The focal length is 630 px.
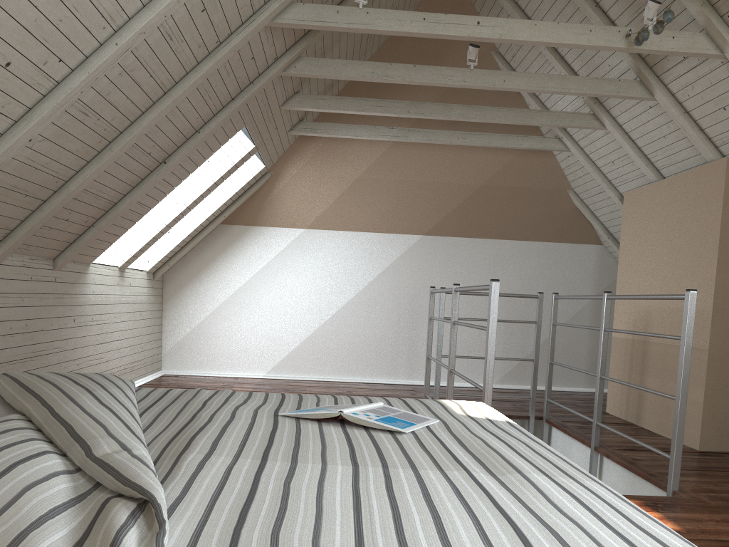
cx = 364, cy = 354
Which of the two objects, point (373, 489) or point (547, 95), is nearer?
point (373, 489)

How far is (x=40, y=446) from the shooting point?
91 centimetres

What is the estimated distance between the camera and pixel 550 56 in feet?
12.7

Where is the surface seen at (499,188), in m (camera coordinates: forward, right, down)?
(5.10, 1.10, -1.36)

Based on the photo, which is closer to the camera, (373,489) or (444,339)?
(373,489)

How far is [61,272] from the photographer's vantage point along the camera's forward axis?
130 inches

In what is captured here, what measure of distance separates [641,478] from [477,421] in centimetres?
187

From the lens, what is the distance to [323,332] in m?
5.41

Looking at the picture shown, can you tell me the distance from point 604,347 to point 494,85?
1.50 m

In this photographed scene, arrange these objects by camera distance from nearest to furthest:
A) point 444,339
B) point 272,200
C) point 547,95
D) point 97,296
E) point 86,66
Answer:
point 86,66 → point 97,296 → point 547,95 → point 272,200 → point 444,339

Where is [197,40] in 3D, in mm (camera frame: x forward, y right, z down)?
(2428, -647, -1220)

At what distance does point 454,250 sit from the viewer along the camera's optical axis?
541 cm

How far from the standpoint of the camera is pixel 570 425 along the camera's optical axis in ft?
12.9

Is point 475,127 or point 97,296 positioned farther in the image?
point 475,127

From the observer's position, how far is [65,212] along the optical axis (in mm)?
2848

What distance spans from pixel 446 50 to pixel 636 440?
302 centimetres

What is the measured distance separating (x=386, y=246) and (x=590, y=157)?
1755 mm

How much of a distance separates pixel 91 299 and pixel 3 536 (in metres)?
3.49

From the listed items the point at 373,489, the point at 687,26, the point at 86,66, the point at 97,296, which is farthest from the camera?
the point at 97,296

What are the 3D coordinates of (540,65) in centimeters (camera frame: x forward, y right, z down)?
(410, 116, -190)

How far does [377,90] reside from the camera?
4574mm

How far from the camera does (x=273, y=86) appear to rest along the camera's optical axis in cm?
349

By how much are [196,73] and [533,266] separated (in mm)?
3612
